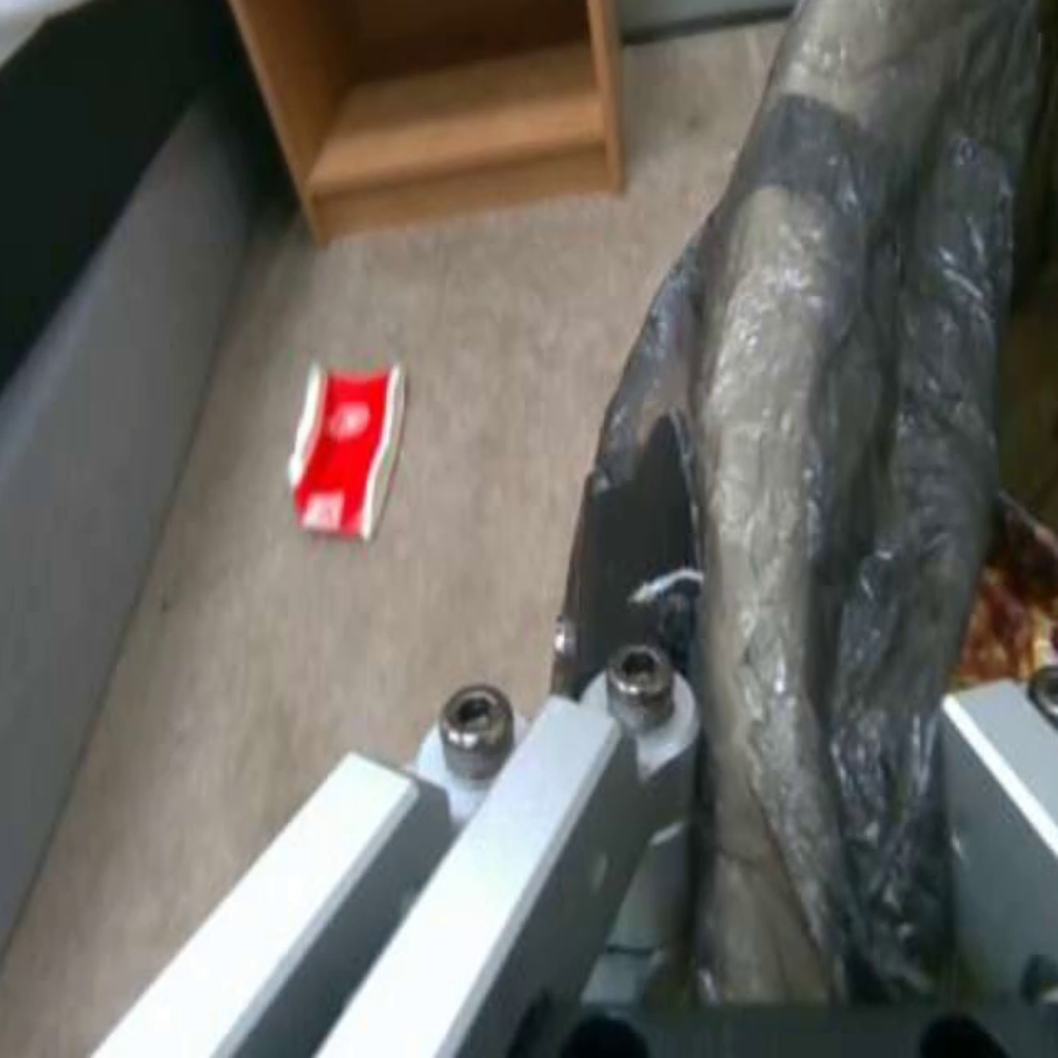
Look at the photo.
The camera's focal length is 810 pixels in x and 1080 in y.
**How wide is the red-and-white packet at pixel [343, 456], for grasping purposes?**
approx. 10.1 centimetres

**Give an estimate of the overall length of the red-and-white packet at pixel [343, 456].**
approx. 14.8 centimetres

